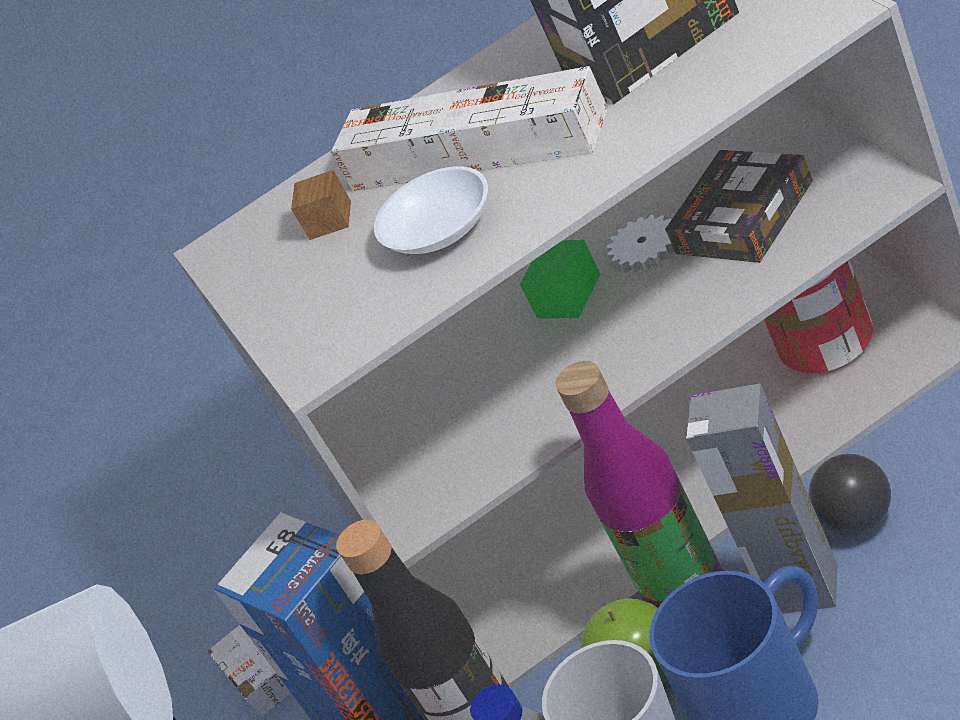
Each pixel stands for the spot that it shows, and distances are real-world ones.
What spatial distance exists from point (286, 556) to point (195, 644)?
1.012 ft

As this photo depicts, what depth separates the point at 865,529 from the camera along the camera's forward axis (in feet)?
4.284

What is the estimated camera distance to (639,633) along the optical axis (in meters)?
1.267

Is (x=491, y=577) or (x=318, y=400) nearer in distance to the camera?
(x=318, y=400)

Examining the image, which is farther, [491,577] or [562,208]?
[491,577]

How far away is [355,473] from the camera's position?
134.0 cm

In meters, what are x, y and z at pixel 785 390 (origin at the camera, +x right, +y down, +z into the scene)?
(0.234, 0.023, 1.452)

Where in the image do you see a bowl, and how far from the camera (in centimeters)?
(432, 210), 125.5 centimeters

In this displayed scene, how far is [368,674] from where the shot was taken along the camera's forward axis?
1.266 metres

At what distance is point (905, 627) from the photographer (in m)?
1.255

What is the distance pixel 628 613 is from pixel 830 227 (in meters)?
0.306

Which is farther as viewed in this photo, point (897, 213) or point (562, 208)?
point (897, 213)

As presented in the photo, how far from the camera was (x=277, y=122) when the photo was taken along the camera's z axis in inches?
81.85

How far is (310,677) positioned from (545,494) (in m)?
0.289

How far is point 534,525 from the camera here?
4.771 ft

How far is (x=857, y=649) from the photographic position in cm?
125.7

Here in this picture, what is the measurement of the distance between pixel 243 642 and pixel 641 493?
0.387m

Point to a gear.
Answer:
[640,245]

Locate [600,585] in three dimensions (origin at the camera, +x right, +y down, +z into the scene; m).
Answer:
(0.088, 0.165, 1.382)
